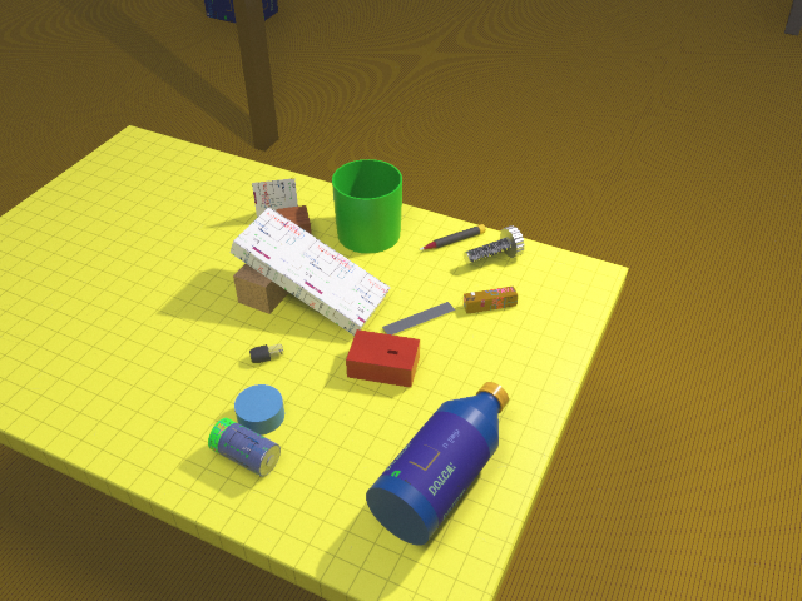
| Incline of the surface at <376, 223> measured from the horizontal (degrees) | 89 deg |
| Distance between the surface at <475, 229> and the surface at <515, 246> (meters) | 0.069 metres |
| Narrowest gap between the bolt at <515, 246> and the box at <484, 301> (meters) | 0.051 metres |
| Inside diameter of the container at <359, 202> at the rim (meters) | 0.080 metres |
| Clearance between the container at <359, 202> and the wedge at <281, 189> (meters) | 0.054 metres |
